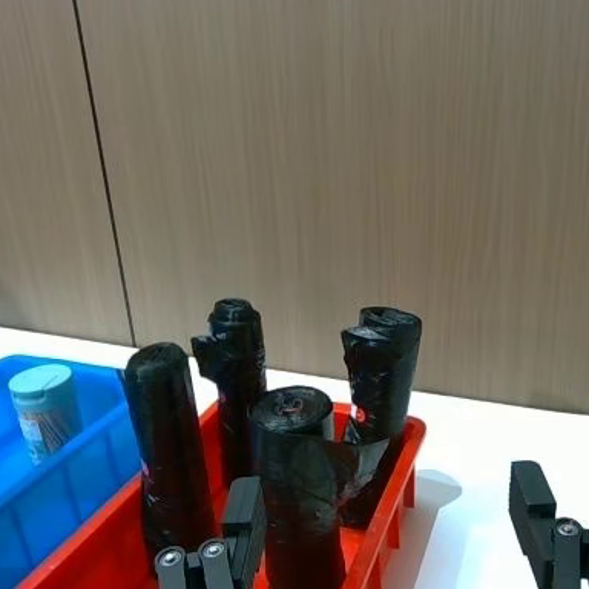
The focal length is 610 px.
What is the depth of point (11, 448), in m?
0.556
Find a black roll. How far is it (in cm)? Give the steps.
Pixel: (177, 513)
Edges: (141, 454), (201, 444)
Span in pixels = √((201 - 141)² + (454 - 444)²) = 61 px
Real span ≈ 3.7 cm
Distance = focal length · real span / span in pixels = 610 · 3.7 / 61 = 37.0 cm
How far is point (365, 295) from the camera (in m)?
0.641
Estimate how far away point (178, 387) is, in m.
0.369
